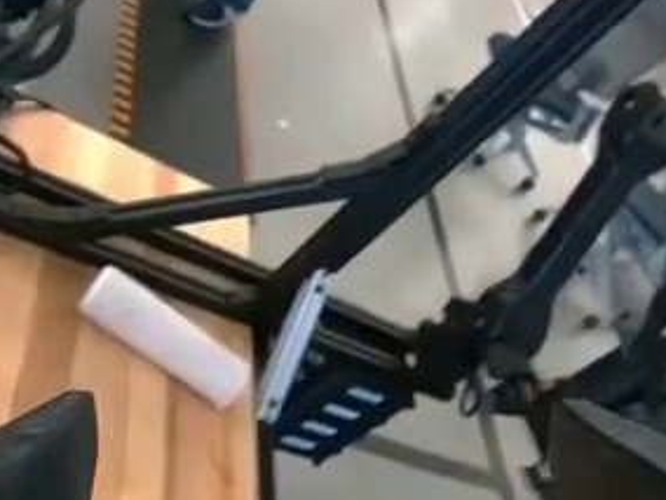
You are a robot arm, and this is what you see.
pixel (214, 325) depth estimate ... 0.76 metres
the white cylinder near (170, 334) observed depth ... 0.66 metres
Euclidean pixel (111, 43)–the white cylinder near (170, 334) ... 2.10 metres
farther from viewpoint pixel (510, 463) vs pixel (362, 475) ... Pixel (510, 463)
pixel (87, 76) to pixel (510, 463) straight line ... 1.87 metres
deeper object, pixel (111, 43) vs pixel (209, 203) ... Pixel (111, 43)
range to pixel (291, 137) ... 2.93 metres
